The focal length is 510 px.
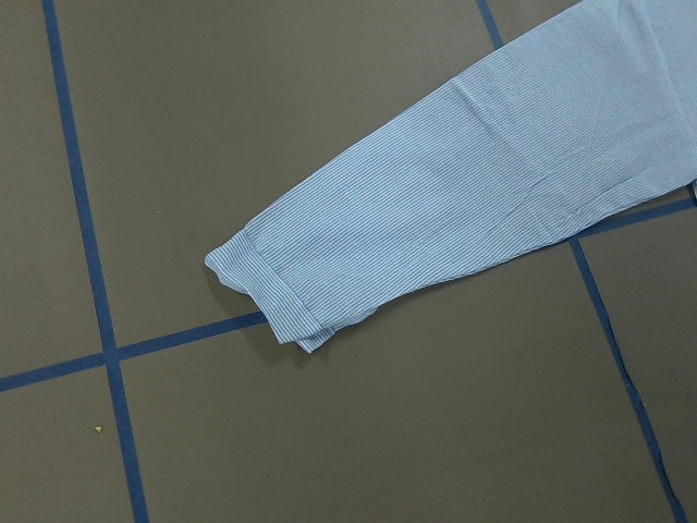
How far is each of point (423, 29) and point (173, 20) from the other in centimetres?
23.1

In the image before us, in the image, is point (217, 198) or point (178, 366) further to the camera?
point (217, 198)

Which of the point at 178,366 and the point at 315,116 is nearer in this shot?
the point at 178,366

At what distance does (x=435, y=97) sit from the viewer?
468 mm

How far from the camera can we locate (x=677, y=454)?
0.42 m

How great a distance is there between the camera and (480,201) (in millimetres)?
448

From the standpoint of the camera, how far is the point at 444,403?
405 millimetres

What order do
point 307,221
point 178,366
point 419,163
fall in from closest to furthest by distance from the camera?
1. point 178,366
2. point 307,221
3. point 419,163

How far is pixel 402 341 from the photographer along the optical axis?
41.3 cm

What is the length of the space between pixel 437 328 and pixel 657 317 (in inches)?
7.82

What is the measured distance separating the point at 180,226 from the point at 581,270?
1.133 ft

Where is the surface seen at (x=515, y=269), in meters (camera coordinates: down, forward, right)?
(0.004, 0.439, 0.144)

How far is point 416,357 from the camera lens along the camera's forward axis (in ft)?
1.35

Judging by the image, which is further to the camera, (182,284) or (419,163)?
(419,163)

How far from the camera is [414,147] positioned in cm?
45.1

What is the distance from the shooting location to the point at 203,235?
1.361ft

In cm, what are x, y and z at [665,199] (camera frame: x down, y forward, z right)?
(-6.0, 47.1, 29.6)

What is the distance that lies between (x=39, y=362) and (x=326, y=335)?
215 mm

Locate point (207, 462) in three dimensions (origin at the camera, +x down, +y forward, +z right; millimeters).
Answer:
(147, 375, -105)

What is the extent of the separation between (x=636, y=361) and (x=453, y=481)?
0.19m

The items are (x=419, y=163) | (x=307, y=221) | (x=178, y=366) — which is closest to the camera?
(x=178, y=366)

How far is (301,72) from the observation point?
1.509 ft
